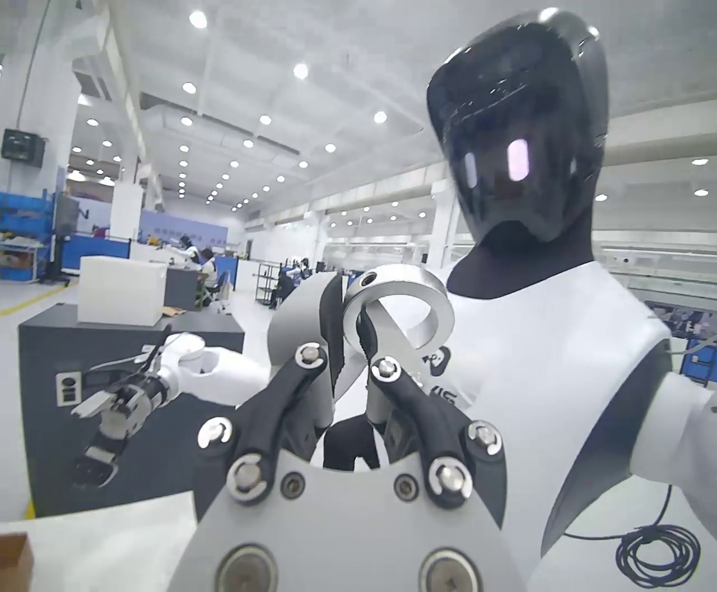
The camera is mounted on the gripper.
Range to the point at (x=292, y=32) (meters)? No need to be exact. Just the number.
3.64
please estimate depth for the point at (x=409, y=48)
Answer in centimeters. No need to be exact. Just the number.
361
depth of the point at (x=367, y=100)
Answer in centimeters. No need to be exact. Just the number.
476
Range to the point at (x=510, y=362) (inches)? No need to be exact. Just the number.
9
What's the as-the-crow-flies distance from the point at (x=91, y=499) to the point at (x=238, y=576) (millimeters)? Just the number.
1562
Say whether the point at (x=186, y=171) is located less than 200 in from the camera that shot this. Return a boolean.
false
